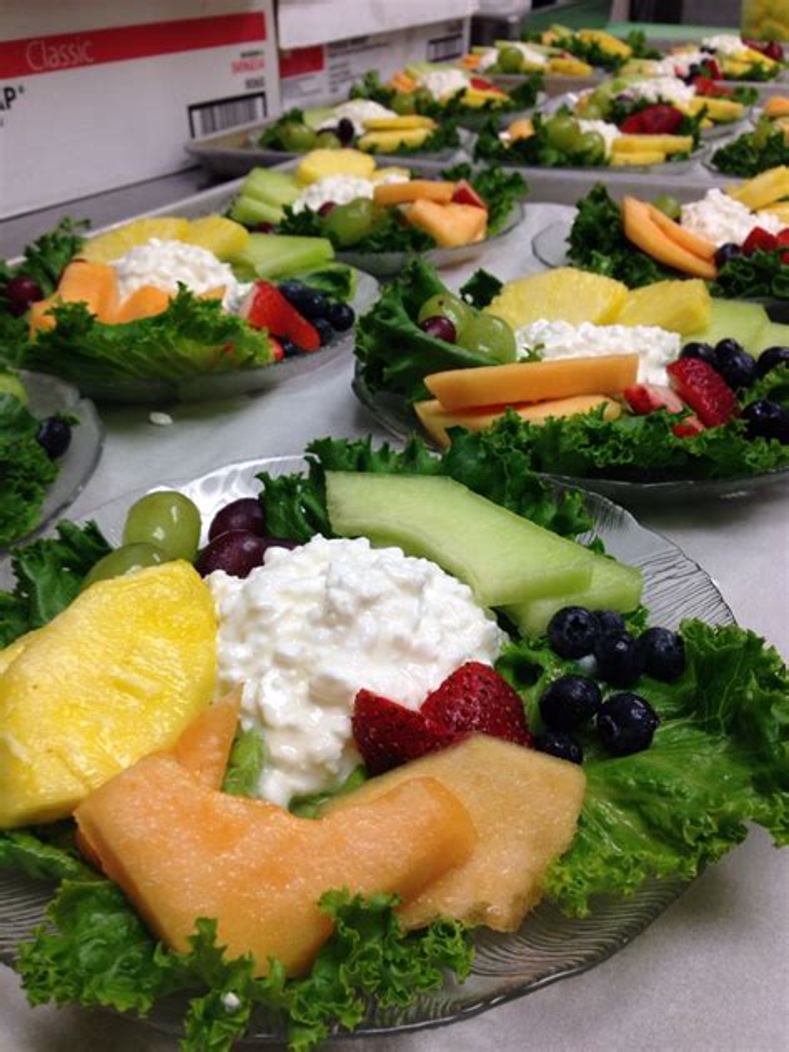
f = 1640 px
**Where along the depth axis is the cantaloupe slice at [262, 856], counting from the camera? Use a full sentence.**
The z-distance from the camera to the cantaloupe slice at [262, 856] is 504 mm.

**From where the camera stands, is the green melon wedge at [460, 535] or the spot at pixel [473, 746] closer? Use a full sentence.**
Comparing how far the green melon wedge at [460, 535] and the spot at pixel [473, 746] are from the camera, the nearer is the spot at pixel [473, 746].

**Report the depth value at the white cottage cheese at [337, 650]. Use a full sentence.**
The white cottage cheese at [337, 650] has a depth from the camera of 581 mm.

